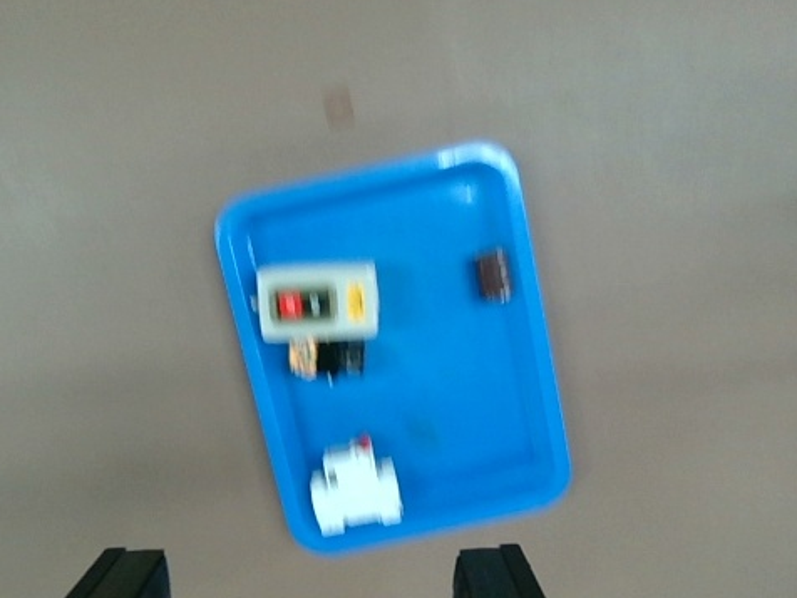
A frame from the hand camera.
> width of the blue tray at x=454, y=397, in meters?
0.262 m
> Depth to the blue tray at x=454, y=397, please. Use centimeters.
60.5 cm
